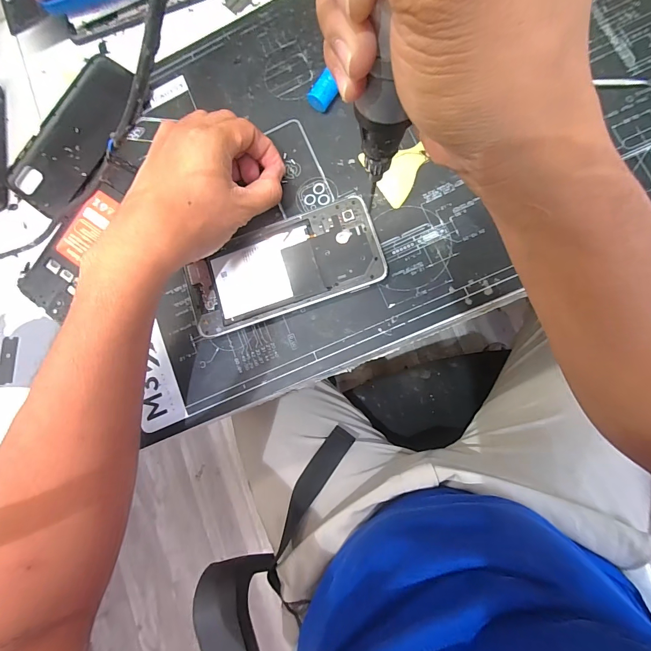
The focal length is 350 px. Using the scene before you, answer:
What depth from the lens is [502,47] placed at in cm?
9.6

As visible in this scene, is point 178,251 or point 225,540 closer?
point 178,251

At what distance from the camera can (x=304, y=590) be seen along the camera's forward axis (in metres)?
0.368

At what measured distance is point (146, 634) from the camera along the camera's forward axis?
107.4 centimetres

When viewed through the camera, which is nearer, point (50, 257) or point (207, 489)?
point (50, 257)

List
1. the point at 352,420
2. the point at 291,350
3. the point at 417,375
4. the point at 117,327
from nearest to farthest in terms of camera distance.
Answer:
the point at 117,327 < the point at 291,350 < the point at 352,420 < the point at 417,375

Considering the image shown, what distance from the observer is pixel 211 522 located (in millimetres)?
1079

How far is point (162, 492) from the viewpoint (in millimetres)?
1108

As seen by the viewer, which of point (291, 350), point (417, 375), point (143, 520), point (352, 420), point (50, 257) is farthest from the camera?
point (143, 520)

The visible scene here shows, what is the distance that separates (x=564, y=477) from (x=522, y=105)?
0.401m

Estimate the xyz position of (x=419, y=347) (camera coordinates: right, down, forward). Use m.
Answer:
(0.276, 0.064, 1.040)

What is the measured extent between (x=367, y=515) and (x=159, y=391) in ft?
0.831

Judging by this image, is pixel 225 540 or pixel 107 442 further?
pixel 225 540

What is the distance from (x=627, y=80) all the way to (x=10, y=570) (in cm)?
51.9

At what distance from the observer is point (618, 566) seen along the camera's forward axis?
330 millimetres

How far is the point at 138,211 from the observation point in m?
0.233

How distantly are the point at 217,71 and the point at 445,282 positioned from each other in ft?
0.958

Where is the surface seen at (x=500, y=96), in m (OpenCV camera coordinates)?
(0.053, -0.069, 0.106)

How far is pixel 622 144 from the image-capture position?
0.892 feet

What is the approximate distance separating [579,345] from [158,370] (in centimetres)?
30.6

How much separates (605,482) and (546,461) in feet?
0.182

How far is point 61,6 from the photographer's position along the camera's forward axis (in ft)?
1.110

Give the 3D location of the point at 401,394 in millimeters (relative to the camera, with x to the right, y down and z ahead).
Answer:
(119, 108, 550)
